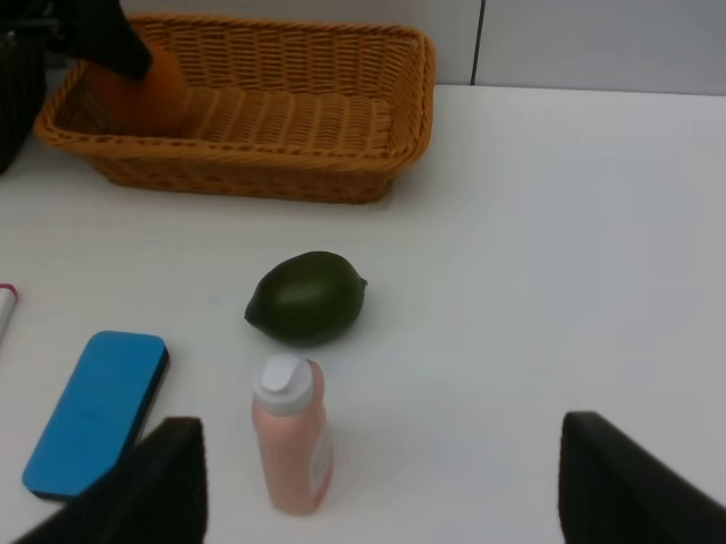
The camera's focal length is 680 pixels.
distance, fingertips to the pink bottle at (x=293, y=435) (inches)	8
